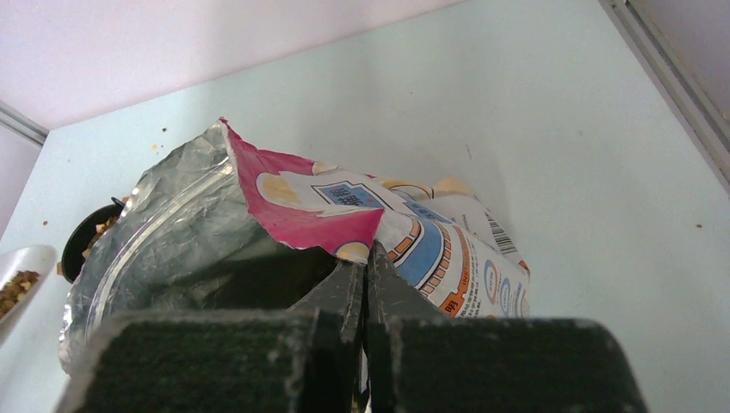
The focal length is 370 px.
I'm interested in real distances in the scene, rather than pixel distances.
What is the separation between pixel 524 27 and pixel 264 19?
436 millimetres

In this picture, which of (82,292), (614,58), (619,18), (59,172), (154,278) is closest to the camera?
(82,292)

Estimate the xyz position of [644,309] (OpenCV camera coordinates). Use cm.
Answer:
(27.4, 10.0, 36.4)

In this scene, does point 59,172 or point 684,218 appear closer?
point 684,218

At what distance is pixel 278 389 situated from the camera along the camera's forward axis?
3.1 cm

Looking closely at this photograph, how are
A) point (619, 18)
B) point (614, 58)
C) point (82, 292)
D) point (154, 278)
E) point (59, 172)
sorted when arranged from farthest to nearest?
point (59, 172)
point (619, 18)
point (614, 58)
point (154, 278)
point (82, 292)

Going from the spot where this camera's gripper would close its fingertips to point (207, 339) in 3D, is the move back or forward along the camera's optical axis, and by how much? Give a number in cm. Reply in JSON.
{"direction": "back", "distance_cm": 11.6}

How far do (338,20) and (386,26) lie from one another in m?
0.088

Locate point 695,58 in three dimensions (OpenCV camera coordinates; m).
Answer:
(0.440, -0.202, 0.494)

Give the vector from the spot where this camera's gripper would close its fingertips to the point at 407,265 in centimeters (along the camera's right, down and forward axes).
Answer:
(1.7, 0.6, 0.3)

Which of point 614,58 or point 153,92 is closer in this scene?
point 614,58

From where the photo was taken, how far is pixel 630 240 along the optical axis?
1.301 feet

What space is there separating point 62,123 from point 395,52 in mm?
749

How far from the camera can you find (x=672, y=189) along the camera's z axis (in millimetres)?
409

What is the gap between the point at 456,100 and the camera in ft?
1.803

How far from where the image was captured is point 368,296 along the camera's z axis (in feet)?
0.305

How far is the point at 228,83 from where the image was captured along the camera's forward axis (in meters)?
0.719

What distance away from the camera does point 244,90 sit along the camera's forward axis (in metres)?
0.696

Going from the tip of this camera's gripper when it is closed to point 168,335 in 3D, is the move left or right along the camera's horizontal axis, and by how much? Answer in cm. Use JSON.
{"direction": "left", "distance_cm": 1.8}

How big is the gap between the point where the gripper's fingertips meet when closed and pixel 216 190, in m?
0.116

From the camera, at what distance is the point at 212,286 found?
27.6 centimetres

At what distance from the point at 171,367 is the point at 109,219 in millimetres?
666

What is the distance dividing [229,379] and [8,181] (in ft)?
3.391

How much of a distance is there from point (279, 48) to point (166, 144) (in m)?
0.276

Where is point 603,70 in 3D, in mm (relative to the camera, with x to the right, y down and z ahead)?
(325, -189, 505)

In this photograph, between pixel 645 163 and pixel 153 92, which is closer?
pixel 645 163

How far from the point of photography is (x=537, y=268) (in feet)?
1.341
